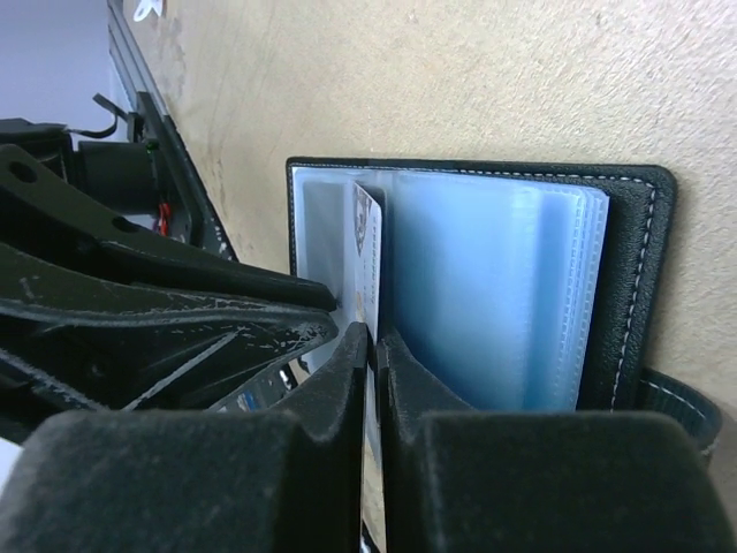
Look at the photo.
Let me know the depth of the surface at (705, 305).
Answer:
8.5 cm
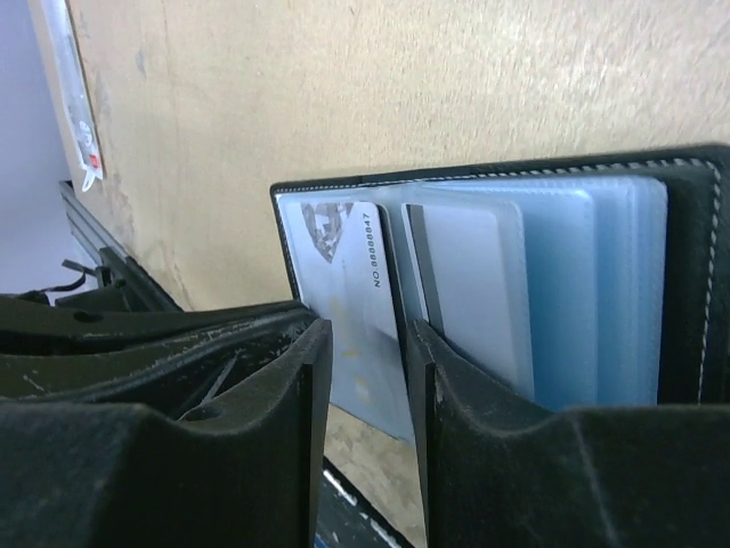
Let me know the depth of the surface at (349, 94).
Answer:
15.0 cm
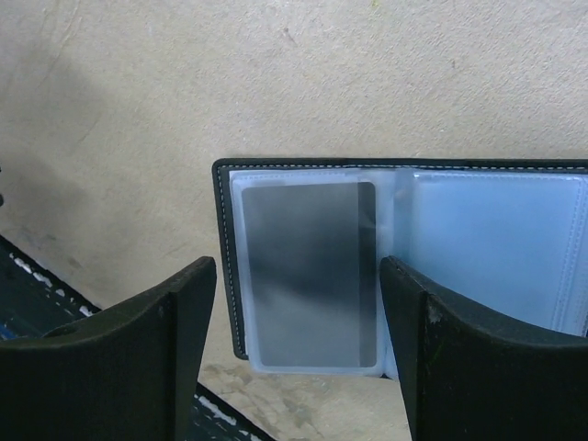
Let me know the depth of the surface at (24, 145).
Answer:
19.1 cm
